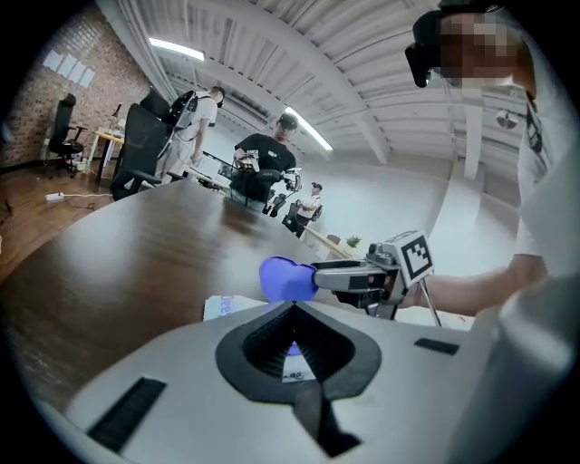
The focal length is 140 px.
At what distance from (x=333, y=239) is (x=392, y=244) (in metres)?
2.19

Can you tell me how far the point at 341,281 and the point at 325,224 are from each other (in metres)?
3.03

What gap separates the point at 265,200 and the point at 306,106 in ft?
8.73

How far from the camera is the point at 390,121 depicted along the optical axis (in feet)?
5.09

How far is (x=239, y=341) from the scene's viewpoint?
0.198 ft

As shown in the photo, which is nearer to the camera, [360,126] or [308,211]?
[360,126]

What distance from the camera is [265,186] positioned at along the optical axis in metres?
1.01

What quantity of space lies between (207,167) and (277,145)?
1253mm

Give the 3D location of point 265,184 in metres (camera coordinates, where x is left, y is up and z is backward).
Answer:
(0.199, 0.367, -1.000)

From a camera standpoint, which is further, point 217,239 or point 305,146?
point 305,146

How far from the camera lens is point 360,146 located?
2616 millimetres

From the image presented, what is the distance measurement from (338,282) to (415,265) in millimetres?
116

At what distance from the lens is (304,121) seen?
6.549ft

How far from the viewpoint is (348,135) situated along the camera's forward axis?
8.167ft

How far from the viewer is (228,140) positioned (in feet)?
14.33

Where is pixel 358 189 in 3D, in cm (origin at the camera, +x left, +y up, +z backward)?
(-140.7, 89.9, -264.2)

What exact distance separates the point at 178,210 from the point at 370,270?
475 millimetres

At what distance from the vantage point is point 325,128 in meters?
2.65

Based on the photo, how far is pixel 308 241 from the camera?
3.42m

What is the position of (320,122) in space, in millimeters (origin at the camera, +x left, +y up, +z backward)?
(-628, 2381, -2468)

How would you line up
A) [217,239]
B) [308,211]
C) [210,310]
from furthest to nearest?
[308,211], [217,239], [210,310]

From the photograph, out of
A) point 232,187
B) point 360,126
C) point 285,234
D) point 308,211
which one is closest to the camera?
point 285,234

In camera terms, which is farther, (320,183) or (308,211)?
(320,183)
